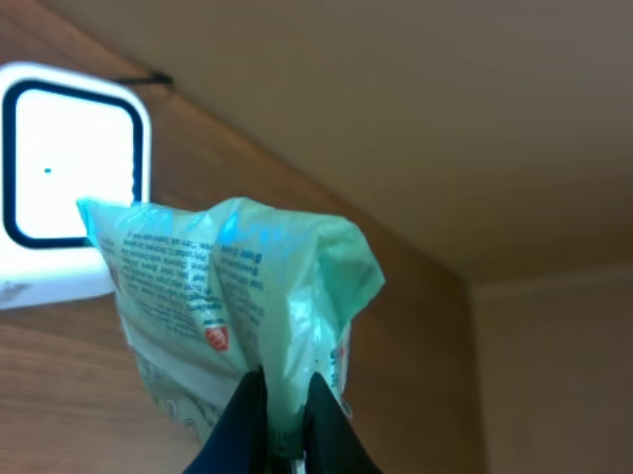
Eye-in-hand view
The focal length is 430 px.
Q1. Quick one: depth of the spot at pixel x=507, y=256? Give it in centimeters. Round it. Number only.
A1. 68

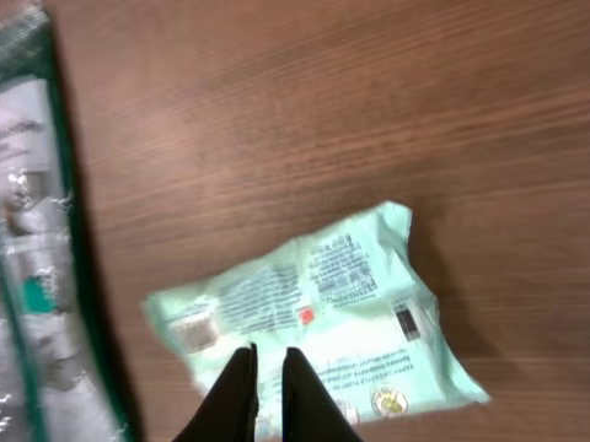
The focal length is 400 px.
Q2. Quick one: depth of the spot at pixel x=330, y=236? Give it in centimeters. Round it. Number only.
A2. 15

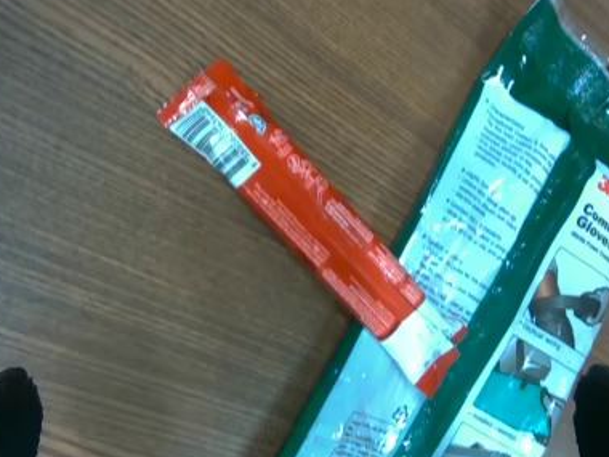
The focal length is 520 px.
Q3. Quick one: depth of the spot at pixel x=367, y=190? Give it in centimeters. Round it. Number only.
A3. 22

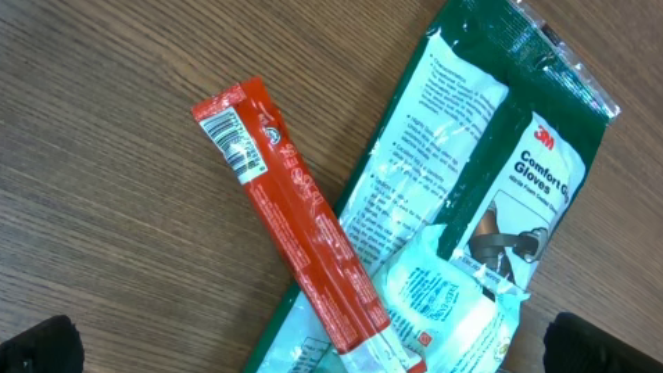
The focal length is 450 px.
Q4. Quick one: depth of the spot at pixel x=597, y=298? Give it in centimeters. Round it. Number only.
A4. 30

